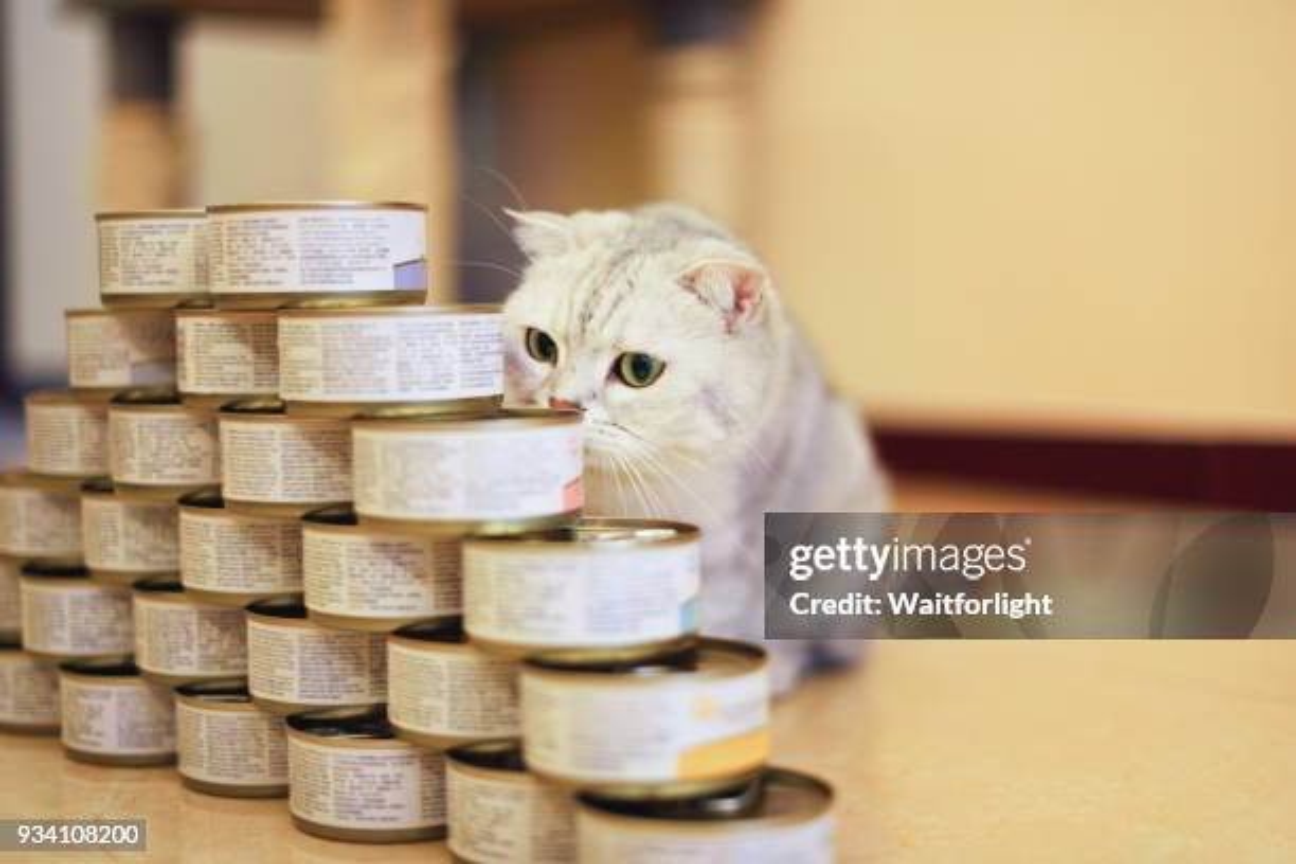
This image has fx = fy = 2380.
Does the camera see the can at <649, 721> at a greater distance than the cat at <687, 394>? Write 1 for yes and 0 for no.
0
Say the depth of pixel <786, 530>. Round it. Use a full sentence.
Pixel <786, 530> has a depth from the camera of 116 centimeters.
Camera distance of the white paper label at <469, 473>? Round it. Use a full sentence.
From the viewpoint of this photo, the white paper label at <469, 473> is 87 centimeters away.
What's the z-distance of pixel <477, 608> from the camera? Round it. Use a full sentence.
The distance between the lens and pixel <477, 608> is 86 centimeters.
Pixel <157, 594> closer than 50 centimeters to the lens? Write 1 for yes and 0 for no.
0
